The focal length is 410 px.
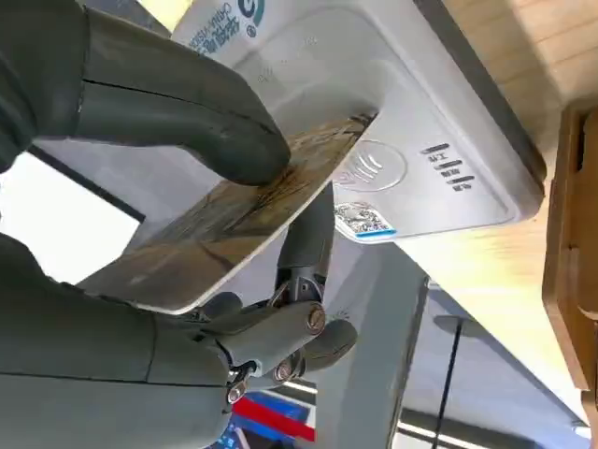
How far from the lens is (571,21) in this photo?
0.113 meters

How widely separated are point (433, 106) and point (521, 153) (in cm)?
4.0

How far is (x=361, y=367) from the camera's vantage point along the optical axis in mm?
1215

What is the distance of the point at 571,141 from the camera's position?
5.02 inches

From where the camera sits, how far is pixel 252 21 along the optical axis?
0.119m

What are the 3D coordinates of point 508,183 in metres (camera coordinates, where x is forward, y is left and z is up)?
(0.132, -0.066, 0.013)

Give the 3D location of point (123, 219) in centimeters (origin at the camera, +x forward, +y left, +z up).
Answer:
(263.5, 117.5, 3.5)

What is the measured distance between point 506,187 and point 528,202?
0.011m

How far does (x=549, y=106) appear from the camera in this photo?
5.37 inches

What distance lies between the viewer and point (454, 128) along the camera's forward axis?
11.8cm

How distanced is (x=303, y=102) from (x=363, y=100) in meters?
0.021

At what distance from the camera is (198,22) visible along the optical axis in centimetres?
13.1

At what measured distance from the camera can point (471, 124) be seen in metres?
0.119

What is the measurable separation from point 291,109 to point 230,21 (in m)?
0.033
